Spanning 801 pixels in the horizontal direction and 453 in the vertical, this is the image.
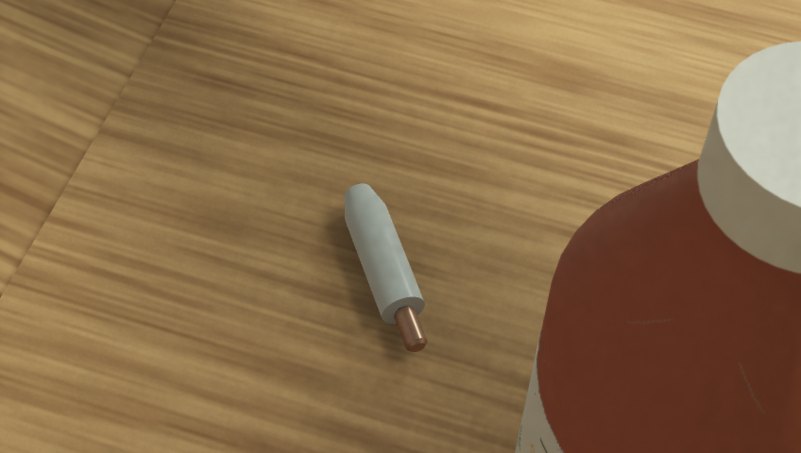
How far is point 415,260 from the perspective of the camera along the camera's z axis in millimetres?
372

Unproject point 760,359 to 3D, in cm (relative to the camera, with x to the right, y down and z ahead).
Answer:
(5.0, 1.8, 20.3)

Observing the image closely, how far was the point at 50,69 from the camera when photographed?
408 mm

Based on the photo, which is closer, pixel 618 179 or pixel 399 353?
pixel 399 353

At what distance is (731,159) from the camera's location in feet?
0.616

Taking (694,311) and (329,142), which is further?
(329,142)

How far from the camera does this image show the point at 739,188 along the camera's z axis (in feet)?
0.619

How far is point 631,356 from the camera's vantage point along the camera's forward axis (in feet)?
0.700

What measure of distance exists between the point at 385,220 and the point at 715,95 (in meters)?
0.107

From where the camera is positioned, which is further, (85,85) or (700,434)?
(85,85)

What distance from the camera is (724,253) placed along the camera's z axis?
0.201m

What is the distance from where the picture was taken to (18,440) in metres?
0.338

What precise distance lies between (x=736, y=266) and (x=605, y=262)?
0.026 metres

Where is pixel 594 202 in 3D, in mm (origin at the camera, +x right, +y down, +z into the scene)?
(51, -6, 385)

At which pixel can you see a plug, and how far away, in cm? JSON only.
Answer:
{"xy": [385, 263], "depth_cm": 35.8}

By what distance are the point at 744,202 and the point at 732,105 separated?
0.044ft

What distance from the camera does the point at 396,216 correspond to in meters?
0.380

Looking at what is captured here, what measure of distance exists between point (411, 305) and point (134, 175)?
0.085m
